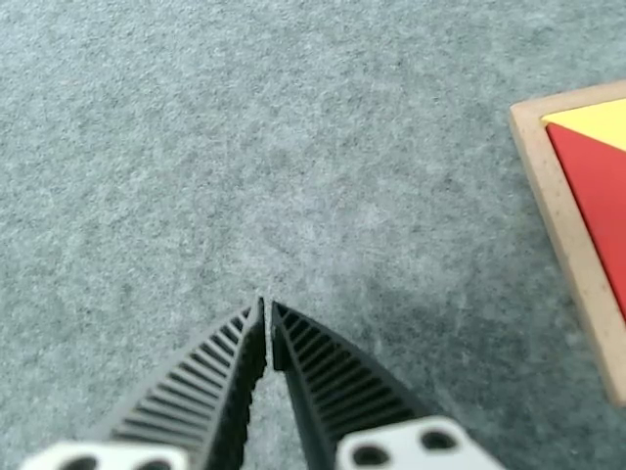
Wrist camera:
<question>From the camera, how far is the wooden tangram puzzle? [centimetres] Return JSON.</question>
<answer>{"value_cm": 14.7}</answer>
